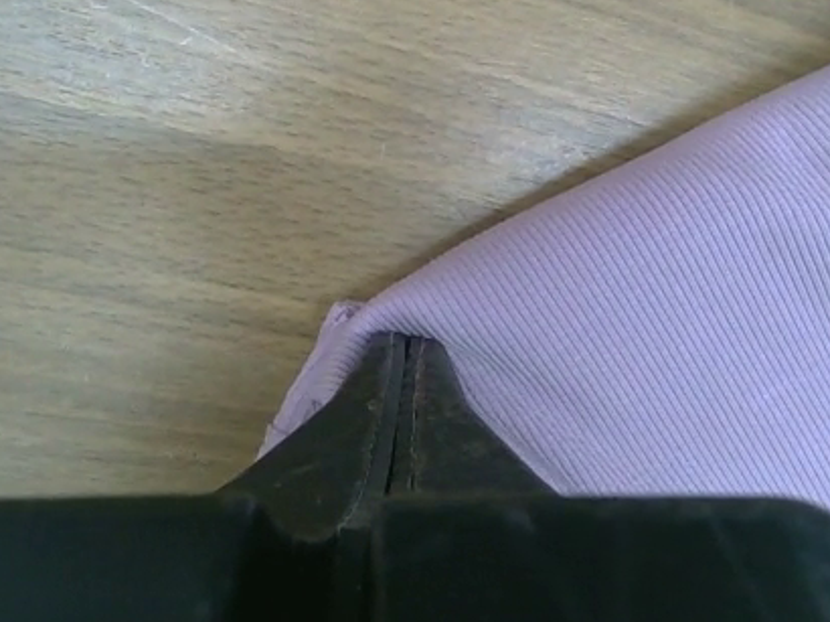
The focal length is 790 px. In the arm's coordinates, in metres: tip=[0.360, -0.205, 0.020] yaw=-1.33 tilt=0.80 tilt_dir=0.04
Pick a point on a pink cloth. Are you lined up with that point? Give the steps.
Pink cloth: at (814, 302)
Going straight down, the gripper lands at: (403, 346)
Error right in the image ≈ 0.078 m
Error up in the image ≈ 0.009 m
Image right, in the arm's axes = (cos(yaw), sin(yaw)) = (cos(-1.33), sin(-1.33)) = (0.238, -0.971)
Image up, in the arm's axes = (-sin(yaw), cos(yaw)) = (0.971, 0.238)
Move = error right × image right + error up × image up = 0.078 × (0.238, -0.971) + 0.009 × (0.971, 0.238) = (0.027, -0.074) m
New position = tip + move = (0.360, -0.205) + (0.027, -0.074) = (0.387, -0.279) m
Distance to move = √(0.027² + (-0.074)²) = 0.079 m
Lined up (within 0.02 m)? 0.079 ≥ 0.02, so no
